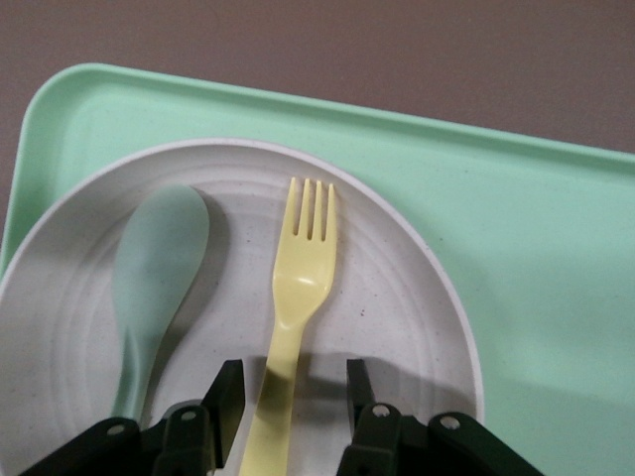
- Compare the spot at pixel <581, 152> with the spot at pixel <117, 419>: which one is closer to the camera? Use a full sentence.
- Between the spot at pixel <581, 152> and the spot at pixel <117, 419>, the one more in the foreground is the spot at pixel <117, 419>.
- Where along the depth axis is the spot at pixel <315, 434>, counting from the camera? Use a full sentence.
- The distance between the lens and the spot at pixel <315, 434> is 15.9 cm.
- Depth estimate for the fork located at <296, 298>, please. Use a full sentence.
- From the lens, the fork located at <296, 298> is about 15.2 cm away.
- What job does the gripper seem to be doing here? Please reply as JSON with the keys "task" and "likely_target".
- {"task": "picking up or placing cutlery on a plate", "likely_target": "yellow fork"}
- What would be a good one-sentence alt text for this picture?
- A black gripper hovers over a pale plate holding a green spoon and a yellow fork, on a mint green tray.
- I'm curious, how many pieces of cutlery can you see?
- Two pieces
- How far off is the spot at pixel <176, 167> from whoever took this picture? Use a full sentence.
- The camera sees the spot at pixel <176, 167> at a depth of 15.0 cm.
